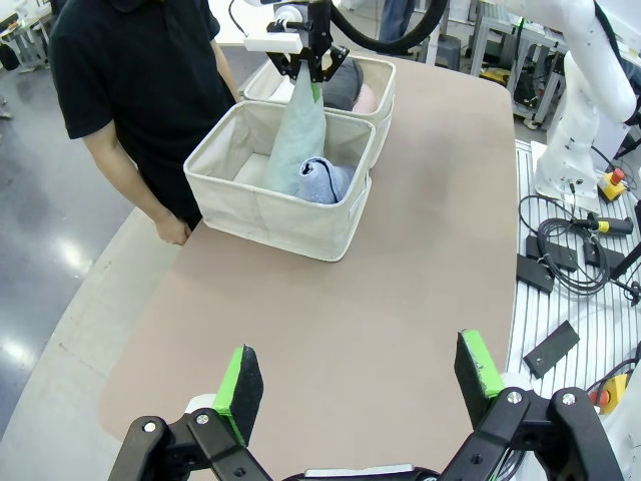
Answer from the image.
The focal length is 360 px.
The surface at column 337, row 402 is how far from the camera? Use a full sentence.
Judging by eye, the surface at column 337, row 402 is 0.486 m from the camera.

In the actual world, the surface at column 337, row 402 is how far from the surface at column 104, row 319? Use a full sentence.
Between the surface at column 337, row 402 and the surface at column 104, row 319, the distance is 1.426 m.

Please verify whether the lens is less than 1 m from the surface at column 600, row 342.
yes

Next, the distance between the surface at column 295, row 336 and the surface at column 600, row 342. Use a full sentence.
Measured in 3D, the distance from the surface at column 295, row 336 to the surface at column 600, row 342 is 0.697 m.

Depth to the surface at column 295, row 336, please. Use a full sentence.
Judging by eye, the surface at column 295, row 336 is 0.545 m from the camera.

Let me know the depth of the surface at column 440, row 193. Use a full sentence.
Relative to the camera, the surface at column 440, row 193 sits at a depth of 0.697 m.

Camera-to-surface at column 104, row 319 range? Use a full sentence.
The estimated depth of the surface at column 104, row 319 from the camera is 1.470 m.

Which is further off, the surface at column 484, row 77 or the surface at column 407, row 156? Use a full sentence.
In this photo, of the surface at column 484, row 77 and the surface at column 407, row 156, the more distant one is the surface at column 484, row 77.

